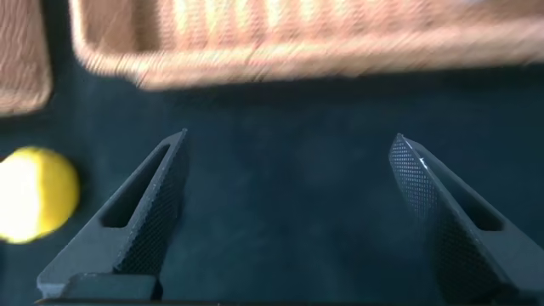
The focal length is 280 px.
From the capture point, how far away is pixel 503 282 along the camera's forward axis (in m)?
0.065

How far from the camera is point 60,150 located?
0.288 metres

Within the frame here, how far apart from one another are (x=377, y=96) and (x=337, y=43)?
0.084 meters

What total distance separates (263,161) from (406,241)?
14.9 cm

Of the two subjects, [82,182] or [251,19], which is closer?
[251,19]

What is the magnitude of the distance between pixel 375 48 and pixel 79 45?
212 millimetres

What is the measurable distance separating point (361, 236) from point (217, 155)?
0.155 m

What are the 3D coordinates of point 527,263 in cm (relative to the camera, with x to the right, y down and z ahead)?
(6.4, 2.7, 6.8)

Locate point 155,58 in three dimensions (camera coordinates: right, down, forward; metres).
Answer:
(-0.082, -0.070, 0.196)

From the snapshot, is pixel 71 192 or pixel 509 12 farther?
pixel 71 192

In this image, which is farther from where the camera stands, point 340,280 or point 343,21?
point 340,280

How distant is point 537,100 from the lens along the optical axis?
0.225 m

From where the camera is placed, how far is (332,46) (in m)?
0.179

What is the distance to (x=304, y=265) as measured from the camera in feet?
0.859

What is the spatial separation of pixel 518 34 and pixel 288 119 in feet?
0.543

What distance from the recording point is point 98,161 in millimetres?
284

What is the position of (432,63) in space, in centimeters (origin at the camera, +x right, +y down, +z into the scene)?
(13.5, -7.7, 22.8)

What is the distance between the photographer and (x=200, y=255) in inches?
10.84

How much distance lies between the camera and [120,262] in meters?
0.066

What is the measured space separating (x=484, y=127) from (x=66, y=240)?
0.422 meters

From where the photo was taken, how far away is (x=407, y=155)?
11.3 centimetres
